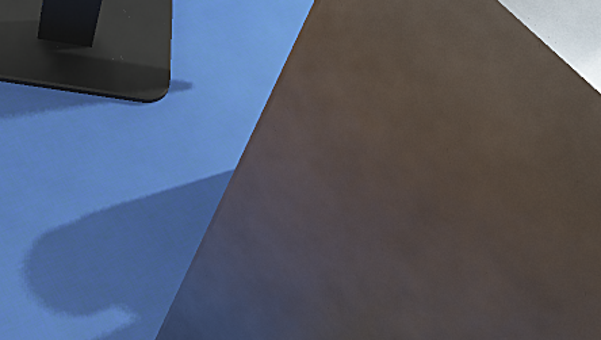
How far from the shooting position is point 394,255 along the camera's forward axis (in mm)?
512

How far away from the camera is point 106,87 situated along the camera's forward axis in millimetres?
988

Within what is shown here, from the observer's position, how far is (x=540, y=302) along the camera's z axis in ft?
1.496

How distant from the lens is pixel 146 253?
0.912m

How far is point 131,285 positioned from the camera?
2.921ft

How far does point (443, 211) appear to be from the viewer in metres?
0.472

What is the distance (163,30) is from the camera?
1.052 meters

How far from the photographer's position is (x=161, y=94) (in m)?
1.006

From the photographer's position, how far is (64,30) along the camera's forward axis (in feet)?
3.239
